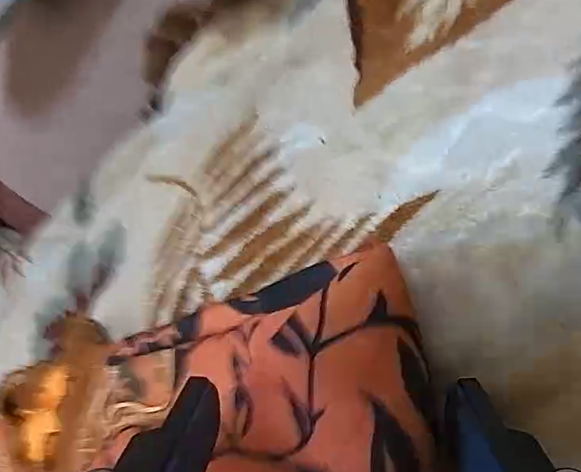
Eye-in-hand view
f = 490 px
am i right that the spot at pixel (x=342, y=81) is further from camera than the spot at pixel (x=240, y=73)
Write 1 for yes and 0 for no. 0
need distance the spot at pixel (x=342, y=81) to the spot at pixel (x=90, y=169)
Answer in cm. approx 27.1 centimeters
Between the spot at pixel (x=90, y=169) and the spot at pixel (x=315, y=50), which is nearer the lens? The spot at pixel (x=315, y=50) is nearer the lens.
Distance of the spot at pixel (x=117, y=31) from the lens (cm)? I'd estimate 32.4 centimeters.
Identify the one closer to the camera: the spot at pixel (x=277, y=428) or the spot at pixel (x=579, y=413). The spot at pixel (x=579, y=413) sits closer.
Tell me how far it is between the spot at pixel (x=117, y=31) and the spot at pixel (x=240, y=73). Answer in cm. Looks like 12.2 centimeters.
